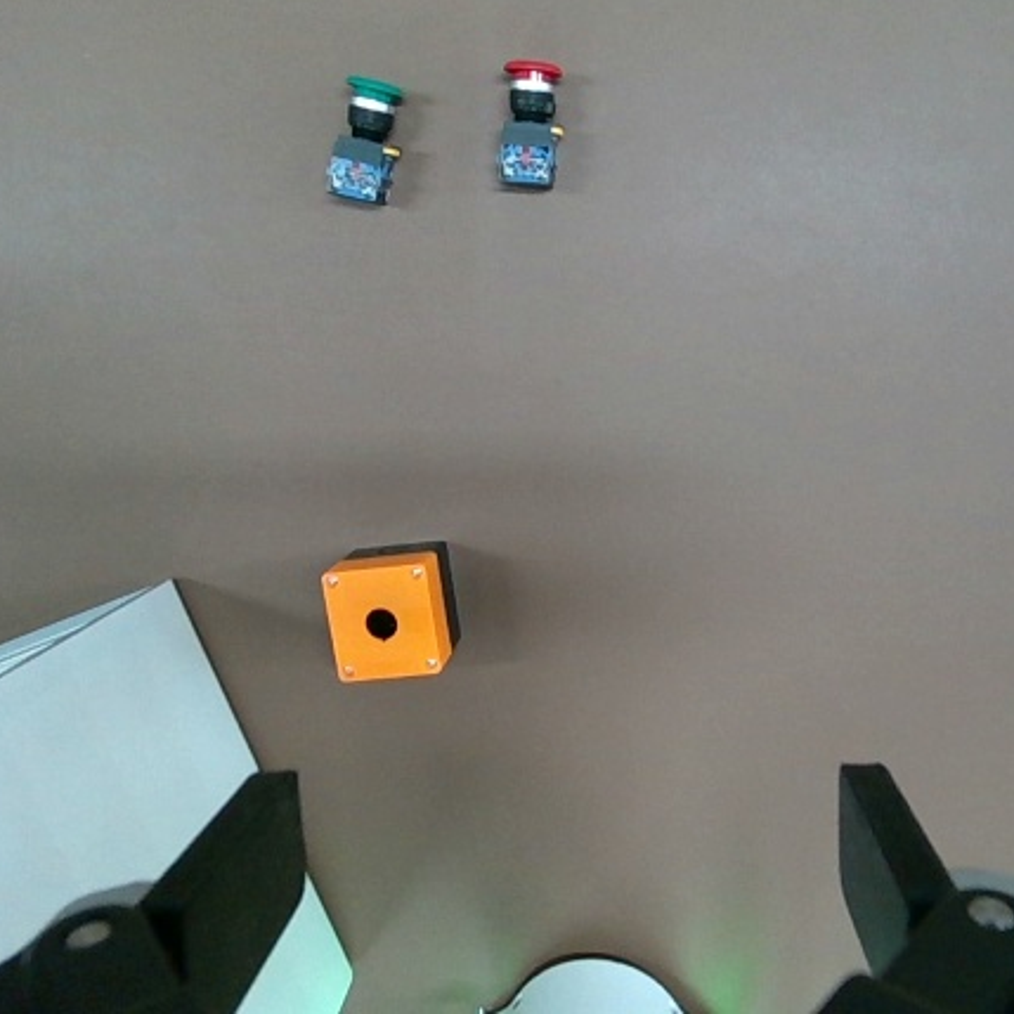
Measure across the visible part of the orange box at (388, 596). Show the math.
Real size ≈ 8.9 cm
Edge pixels: (382, 548), (400, 677)
Size in the image = √((400 − 382)² + (677 − 548)²) = 130 px
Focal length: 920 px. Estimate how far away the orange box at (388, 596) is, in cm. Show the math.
Distance = focal length × real size / size in the image = 920 × 8.9 / 130 = 63.0 cm
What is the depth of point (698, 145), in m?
0.62
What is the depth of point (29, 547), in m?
0.69
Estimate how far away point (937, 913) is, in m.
0.11
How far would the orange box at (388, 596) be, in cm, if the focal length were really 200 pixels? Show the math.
Distance = focal length × real size / size in the image = 200 × 8.9 / 130 = 13.7 cm
